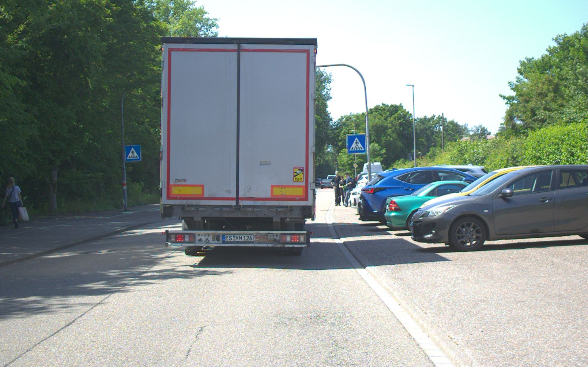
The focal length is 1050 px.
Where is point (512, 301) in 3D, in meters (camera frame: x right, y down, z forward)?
(2.57, 1.41, 12.23)

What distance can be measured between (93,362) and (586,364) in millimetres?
4046

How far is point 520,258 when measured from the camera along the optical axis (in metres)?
18.3

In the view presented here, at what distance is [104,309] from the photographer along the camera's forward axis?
12.8 m

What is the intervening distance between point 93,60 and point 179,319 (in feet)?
99.6

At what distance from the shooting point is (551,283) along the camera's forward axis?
13.9 m

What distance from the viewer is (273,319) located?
11.4 meters

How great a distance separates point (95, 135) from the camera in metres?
46.9

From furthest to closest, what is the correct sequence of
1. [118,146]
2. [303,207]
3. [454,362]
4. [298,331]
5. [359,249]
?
[118,146], [359,249], [303,207], [298,331], [454,362]

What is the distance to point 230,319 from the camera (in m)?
11.4

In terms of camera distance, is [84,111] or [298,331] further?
[84,111]

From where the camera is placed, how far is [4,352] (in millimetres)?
9766

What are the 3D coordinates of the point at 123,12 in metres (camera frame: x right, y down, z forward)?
(-7.09, -7.04, 44.23)

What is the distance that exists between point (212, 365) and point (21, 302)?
5927 millimetres

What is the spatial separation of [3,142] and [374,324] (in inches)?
898

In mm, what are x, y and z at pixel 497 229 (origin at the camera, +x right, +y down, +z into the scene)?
(3686, 892, 18835)

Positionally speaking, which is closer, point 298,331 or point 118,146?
point 298,331

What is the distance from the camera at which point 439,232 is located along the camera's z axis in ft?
62.6

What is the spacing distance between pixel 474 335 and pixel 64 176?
3924cm

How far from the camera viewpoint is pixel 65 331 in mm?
11010

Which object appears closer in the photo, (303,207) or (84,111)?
(303,207)

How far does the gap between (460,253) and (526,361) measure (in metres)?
11.7

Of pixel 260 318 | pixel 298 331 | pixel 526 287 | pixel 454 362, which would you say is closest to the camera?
pixel 454 362
